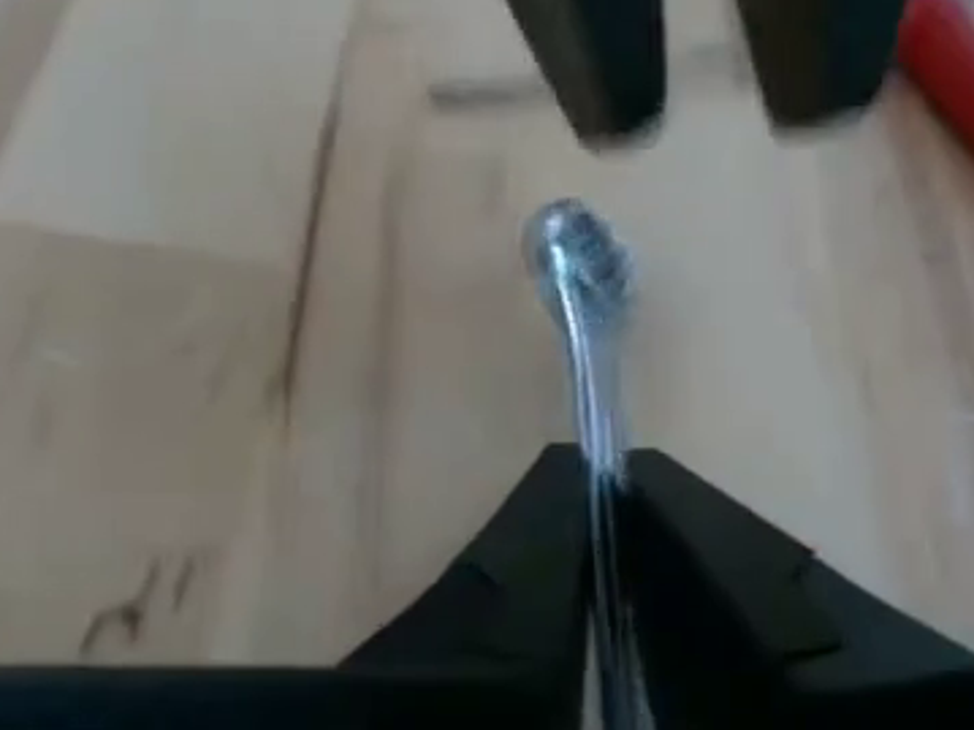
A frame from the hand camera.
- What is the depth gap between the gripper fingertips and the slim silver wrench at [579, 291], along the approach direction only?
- 3.2 cm
